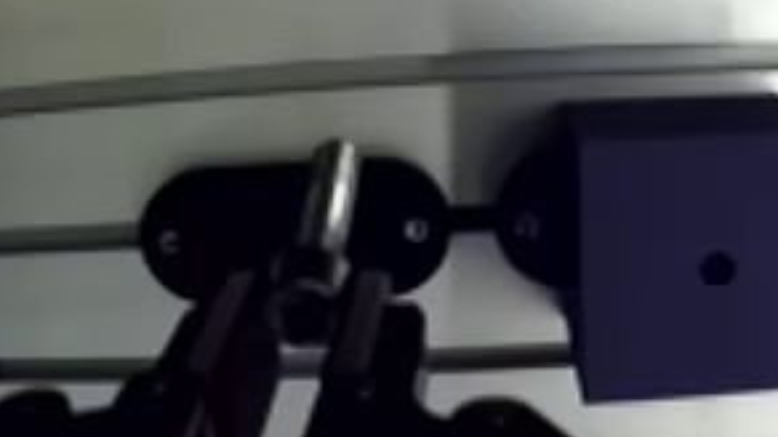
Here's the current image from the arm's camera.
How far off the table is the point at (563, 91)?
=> 0.000 metres
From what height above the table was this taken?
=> 0.327 metres
